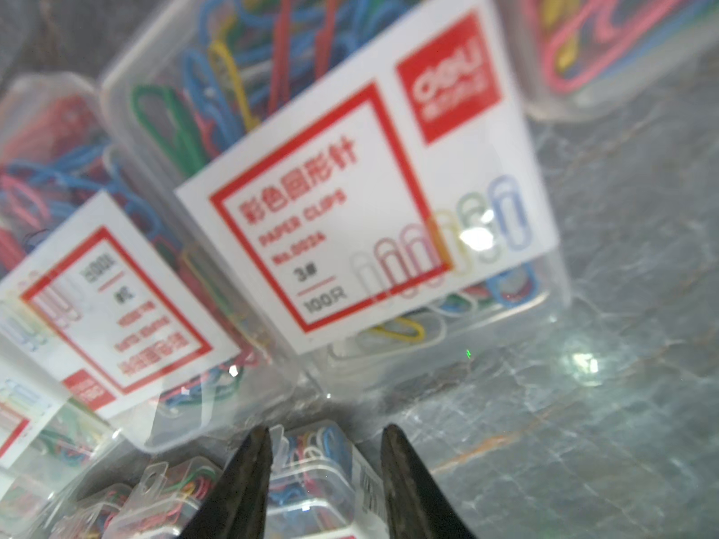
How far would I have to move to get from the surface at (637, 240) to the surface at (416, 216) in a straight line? I get 6.3 centimeters.
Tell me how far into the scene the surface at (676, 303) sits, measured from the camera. About 8.4 centimeters.
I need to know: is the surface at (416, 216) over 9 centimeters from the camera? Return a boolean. False
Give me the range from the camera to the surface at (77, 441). Looks like 7.9 centimeters.
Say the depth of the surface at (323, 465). Approximately 9.5 centimeters.
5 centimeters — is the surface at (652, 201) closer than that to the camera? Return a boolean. False
